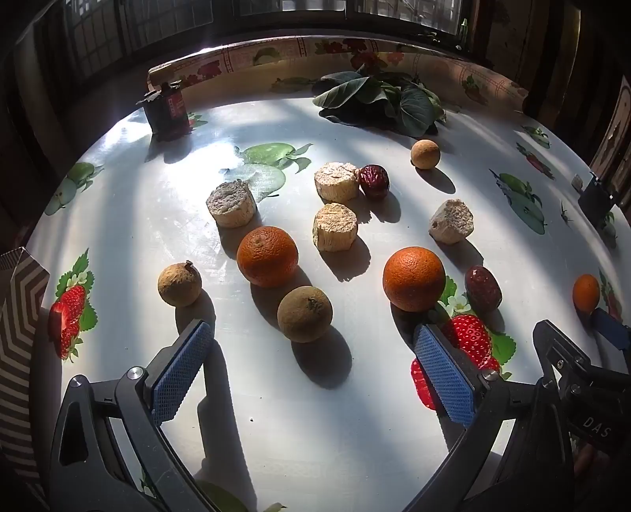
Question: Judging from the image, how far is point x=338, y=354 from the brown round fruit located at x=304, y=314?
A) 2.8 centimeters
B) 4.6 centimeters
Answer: A

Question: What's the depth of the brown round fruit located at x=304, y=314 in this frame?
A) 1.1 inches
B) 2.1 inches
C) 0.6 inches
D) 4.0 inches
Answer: D

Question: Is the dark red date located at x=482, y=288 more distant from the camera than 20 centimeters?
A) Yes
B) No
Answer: B

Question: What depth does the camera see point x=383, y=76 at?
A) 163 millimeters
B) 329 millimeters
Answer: B

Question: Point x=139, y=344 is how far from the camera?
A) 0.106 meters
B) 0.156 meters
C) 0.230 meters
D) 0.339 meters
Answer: A

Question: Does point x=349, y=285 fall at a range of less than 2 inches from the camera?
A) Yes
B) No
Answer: B

